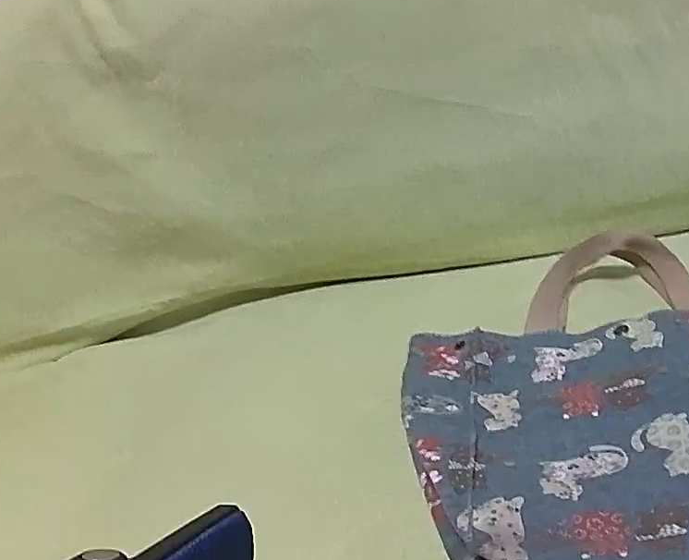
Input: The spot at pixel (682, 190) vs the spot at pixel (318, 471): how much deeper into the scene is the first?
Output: approximately 6.6 inches
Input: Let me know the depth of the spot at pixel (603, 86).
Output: approximately 24.3 inches
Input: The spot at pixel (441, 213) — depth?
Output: approximately 27.1 inches
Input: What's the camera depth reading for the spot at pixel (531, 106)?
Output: approximately 25.0 inches
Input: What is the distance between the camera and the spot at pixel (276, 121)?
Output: approximately 26.5 inches
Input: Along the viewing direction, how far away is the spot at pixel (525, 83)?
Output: approximately 24.7 inches
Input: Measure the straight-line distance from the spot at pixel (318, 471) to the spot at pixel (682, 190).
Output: approximately 18.1 inches
